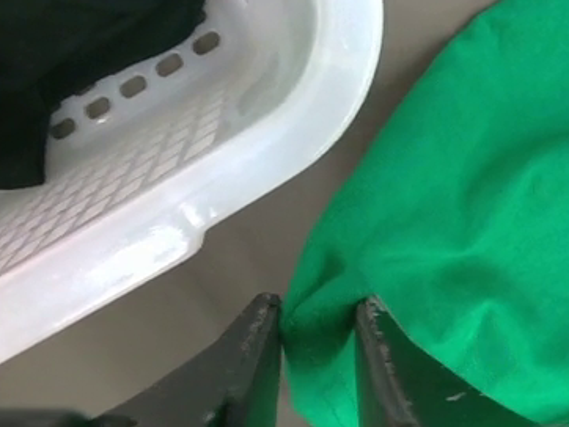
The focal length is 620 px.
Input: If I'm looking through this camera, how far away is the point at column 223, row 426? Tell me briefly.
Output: Roughly 7.5 cm.
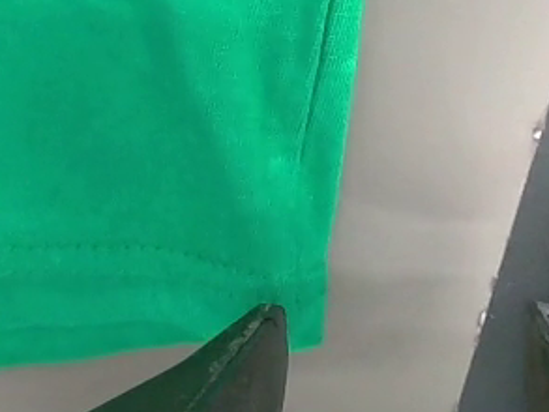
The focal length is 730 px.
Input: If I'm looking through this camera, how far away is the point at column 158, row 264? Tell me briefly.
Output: Roughly 16.2 cm.
